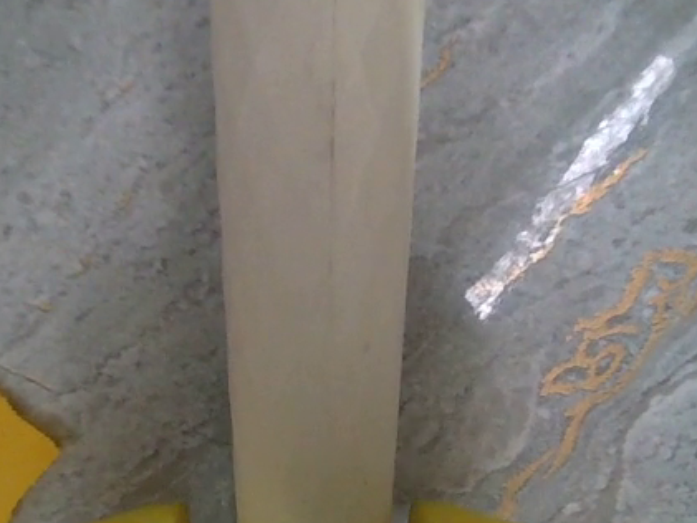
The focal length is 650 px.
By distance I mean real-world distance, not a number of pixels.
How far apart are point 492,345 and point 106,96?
6.2 centimetres

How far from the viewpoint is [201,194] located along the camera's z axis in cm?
8.4

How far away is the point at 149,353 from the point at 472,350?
1.79 inches

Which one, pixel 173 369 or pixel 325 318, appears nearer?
pixel 325 318

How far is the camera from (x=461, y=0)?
0.267 ft

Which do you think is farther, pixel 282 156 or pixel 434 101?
pixel 434 101

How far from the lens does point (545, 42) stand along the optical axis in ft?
0.276

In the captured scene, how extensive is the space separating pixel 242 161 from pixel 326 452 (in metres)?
0.033

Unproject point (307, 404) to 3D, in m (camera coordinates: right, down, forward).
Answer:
(-0.005, 0.015, 0.069)

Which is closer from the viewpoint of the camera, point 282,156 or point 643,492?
point 282,156

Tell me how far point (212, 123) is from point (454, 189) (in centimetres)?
3.2

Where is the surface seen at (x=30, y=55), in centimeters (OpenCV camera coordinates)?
(-3.9, -2.5, 7.7)

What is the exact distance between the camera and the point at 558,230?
91 millimetres

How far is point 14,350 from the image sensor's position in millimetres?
86

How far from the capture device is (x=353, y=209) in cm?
6.4

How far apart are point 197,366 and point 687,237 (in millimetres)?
70

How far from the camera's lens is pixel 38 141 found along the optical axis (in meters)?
0.079

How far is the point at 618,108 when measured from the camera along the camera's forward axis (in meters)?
0.087

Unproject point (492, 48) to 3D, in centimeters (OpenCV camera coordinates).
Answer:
(1.8, -2.6, 8.3)

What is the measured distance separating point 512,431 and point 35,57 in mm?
83

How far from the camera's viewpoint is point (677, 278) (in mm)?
95
